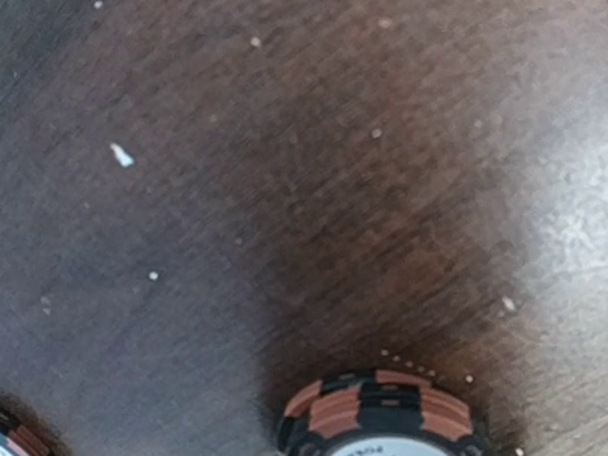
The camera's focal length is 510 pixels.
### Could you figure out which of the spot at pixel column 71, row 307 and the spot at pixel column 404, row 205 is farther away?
The spot at pixel column 71, row 307 is the more distant one.

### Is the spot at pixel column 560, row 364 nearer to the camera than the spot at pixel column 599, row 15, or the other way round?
The closer one is the spot at pixel column 599, row 15.

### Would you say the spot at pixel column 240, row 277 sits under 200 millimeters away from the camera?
Yep

